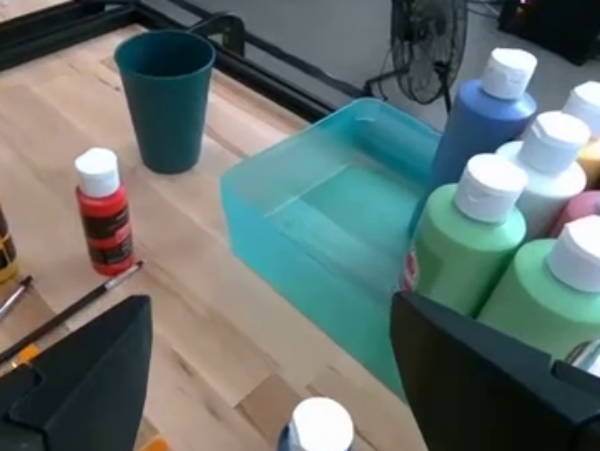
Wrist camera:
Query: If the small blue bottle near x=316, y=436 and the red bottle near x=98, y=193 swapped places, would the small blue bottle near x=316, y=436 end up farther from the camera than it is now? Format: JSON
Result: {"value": "yes"}
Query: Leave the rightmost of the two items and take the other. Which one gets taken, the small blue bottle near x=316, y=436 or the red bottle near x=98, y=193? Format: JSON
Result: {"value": "the red bottle"}
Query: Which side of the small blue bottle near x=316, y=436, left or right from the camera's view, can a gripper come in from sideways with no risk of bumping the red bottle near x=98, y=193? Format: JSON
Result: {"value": "right"}
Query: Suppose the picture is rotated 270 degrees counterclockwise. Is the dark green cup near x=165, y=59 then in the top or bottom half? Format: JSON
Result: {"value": "top"}
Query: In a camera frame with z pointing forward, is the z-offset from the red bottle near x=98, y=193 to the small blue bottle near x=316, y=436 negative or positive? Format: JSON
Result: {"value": "negative"}
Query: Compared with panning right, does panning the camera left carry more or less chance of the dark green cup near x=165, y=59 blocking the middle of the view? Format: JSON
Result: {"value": "more"}
